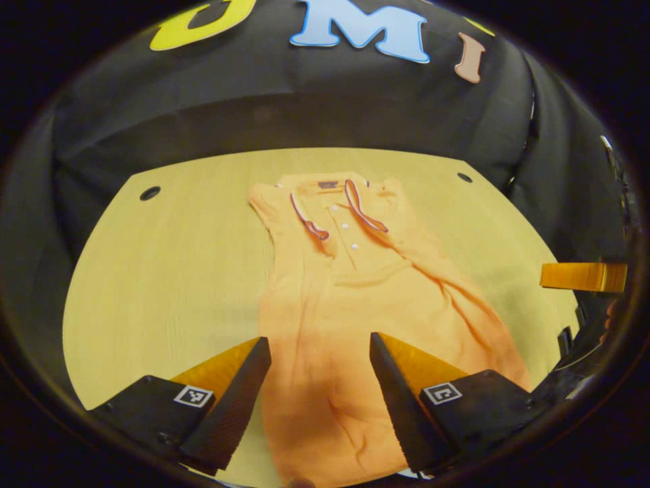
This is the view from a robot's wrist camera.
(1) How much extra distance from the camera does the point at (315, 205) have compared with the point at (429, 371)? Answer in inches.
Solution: approx. 11.1 inches
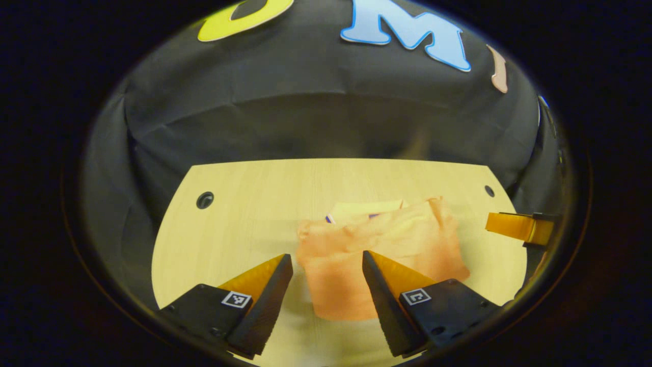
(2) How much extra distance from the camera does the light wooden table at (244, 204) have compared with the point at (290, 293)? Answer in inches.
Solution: approx. 5.3 inches
